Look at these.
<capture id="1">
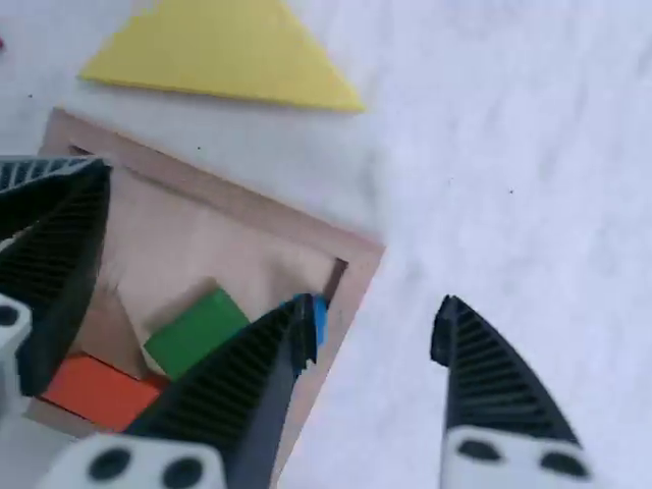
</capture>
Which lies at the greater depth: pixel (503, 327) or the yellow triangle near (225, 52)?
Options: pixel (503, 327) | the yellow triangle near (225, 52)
pixel (503, 327)

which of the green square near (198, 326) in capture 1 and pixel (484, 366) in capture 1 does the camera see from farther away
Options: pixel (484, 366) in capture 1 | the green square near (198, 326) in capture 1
the green square near (198, 326) in capture 1

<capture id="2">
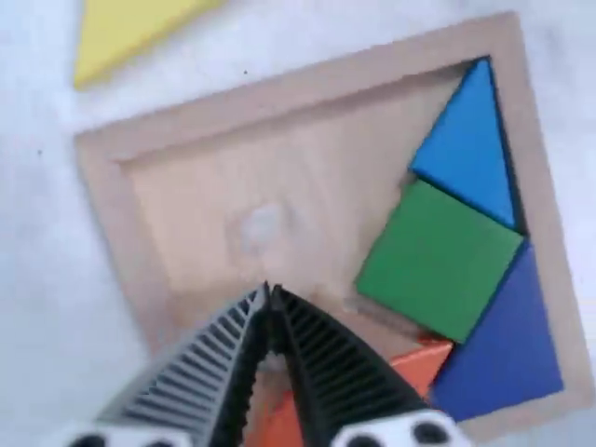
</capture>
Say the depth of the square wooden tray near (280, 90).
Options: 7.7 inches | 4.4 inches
4.4 inches

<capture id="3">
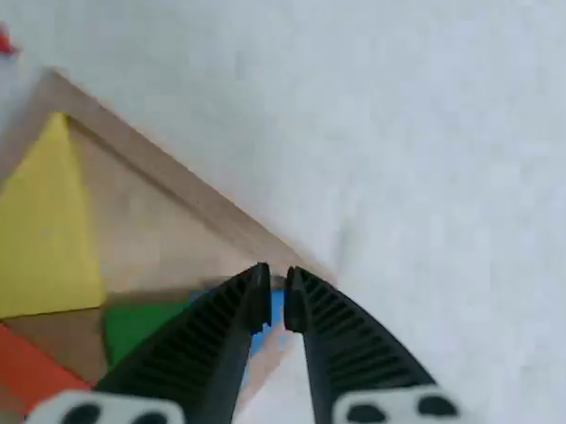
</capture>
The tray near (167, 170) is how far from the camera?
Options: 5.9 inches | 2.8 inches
5.9 inches

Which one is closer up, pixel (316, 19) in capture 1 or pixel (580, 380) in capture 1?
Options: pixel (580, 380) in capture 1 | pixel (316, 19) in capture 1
pixel (316, 19) in capture 1

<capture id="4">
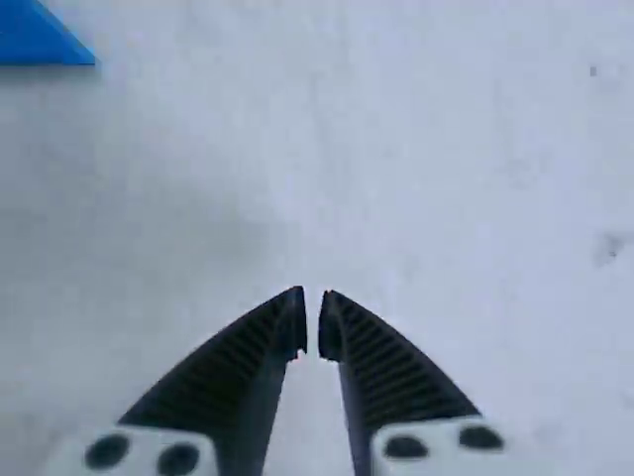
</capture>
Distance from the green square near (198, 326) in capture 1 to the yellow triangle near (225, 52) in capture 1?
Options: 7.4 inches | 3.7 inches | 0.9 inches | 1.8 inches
3.7 inches

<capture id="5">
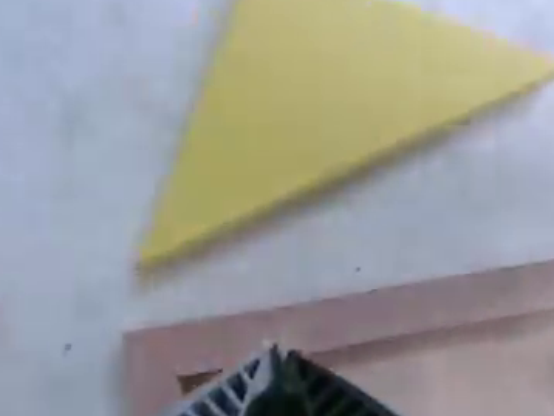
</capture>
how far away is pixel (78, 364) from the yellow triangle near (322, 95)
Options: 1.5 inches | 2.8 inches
2.8 inches

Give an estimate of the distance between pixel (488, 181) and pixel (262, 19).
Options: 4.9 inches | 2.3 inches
2.3 inches

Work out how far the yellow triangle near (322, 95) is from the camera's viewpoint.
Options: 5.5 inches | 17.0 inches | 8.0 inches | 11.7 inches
5.5 inches

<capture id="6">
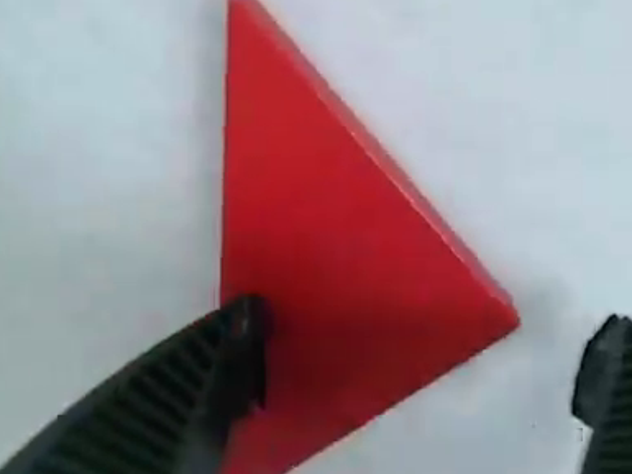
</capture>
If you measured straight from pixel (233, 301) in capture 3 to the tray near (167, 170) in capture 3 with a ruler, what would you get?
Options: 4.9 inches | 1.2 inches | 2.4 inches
2.4 inches

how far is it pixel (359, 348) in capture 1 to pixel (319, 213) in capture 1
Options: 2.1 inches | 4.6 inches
2.1 inches

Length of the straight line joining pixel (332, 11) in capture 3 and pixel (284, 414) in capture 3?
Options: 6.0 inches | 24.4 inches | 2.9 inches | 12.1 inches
6.0 inches

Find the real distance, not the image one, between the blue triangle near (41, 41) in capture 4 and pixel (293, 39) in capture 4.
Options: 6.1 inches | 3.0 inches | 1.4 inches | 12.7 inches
3.0 inches

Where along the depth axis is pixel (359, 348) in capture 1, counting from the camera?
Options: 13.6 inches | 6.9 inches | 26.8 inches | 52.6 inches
6.9 inches

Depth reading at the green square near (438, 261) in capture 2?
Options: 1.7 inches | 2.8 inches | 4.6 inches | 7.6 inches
4.6 inches

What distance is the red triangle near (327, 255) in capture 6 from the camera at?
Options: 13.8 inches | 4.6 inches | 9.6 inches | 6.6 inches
4.6 inches

